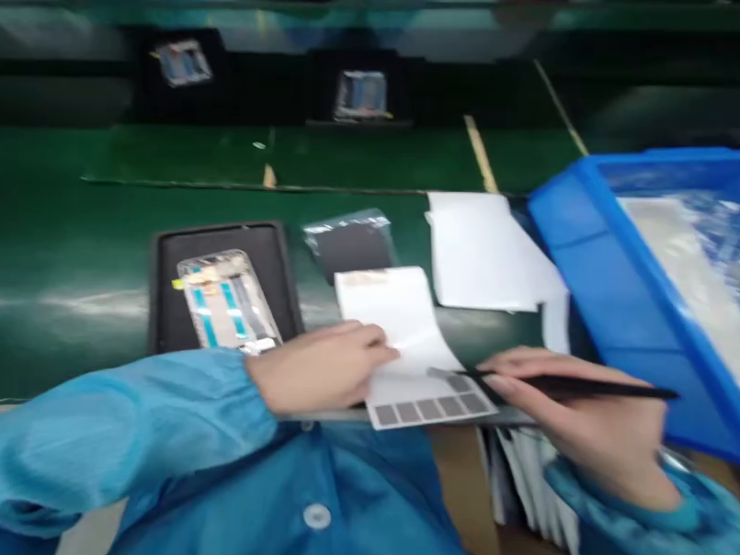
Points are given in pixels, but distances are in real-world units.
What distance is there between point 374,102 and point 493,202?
10.58 inches

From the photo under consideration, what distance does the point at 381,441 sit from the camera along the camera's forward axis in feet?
1.437

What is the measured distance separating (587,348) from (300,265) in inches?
13.08

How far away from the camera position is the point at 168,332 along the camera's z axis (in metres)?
0.267

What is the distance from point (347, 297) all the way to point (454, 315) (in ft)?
0.410

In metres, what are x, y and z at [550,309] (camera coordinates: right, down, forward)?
(0.194, 0.045, 0.399)

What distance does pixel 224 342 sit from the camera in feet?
0.909

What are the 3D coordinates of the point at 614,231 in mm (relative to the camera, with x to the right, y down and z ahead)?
(225, -61, 347)

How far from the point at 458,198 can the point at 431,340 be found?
0.780 ft

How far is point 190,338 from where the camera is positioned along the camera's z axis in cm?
27.4

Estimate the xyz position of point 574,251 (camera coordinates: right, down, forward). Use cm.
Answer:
(21.9, -4.2, 39.7)

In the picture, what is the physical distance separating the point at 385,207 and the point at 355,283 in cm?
14.5

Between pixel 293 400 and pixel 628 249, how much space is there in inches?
13.69

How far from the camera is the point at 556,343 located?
0.386 m

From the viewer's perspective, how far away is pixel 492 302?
1.235 ft

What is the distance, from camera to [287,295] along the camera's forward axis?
30.7cm

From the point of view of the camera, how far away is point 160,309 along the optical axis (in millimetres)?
263

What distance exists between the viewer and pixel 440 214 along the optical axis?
0.397 m
